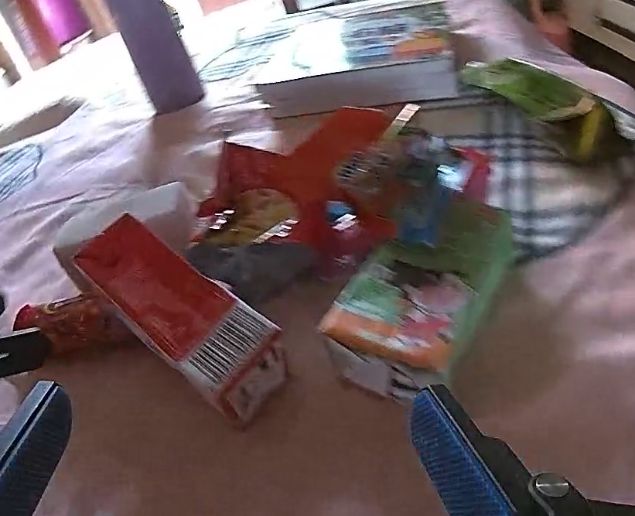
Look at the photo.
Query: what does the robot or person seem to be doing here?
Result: it looks like the open gripper is reaching toward a pile of boxes and wrappers, maybe to pick something up.
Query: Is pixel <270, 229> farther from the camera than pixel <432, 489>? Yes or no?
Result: yes
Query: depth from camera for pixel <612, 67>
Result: ~119.2 cm
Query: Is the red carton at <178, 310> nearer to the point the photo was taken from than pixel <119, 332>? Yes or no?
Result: yes
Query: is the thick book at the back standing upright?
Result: no, the thick book is lying flat.
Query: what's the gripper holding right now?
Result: nothing, it looks empty
